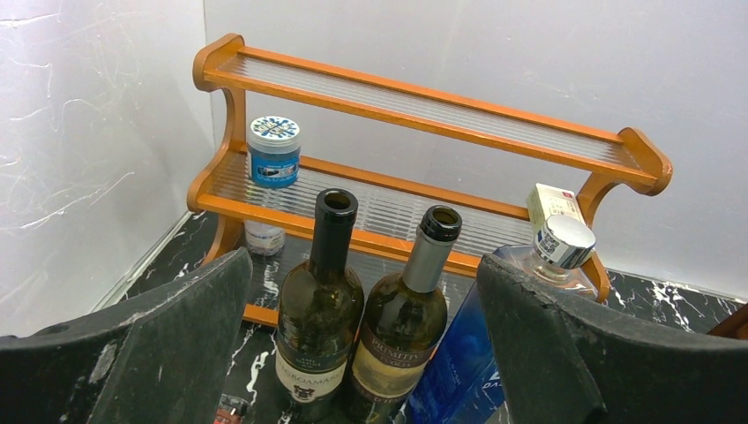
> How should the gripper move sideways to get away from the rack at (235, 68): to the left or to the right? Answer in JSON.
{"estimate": "right"}
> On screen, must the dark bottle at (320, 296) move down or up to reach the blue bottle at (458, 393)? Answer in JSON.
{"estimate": "down"}
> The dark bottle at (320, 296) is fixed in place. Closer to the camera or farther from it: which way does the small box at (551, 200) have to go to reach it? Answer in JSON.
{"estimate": "closer"}
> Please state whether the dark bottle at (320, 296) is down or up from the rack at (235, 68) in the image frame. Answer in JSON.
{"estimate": "down"}
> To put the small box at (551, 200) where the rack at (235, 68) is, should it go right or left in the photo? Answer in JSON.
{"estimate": "left"}
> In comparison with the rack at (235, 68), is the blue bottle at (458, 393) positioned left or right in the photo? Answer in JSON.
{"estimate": "right"}
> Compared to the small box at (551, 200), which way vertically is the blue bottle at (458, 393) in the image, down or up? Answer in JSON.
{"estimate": "down"}
